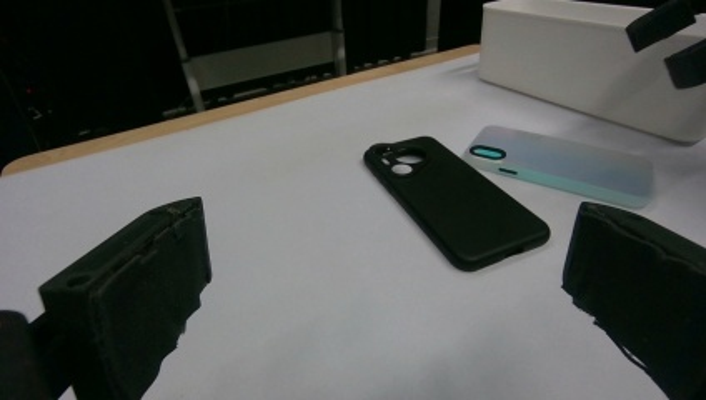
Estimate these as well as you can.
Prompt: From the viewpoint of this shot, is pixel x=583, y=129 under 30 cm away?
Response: No

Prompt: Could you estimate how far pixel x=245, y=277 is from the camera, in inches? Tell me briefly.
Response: Seen from the camera, pixel x=245, y=277 lies at a depth of 9.4 in.

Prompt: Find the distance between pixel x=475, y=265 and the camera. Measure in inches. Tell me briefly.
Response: Measured from the camera, pixel x=475, y=265 is 9.0 in away.

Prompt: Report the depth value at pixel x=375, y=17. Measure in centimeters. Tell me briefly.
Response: The depth of pixel x=375, y=17 is 232.6 cm.

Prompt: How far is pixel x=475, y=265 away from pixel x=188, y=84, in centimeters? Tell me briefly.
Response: From pixel x=475, y=265 to pixel x=188, y=84 it is 167.3 cm.

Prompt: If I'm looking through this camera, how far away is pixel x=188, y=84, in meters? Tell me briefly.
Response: The z-distance from the camera to pixel x=188, y=84 is 1.589 m.

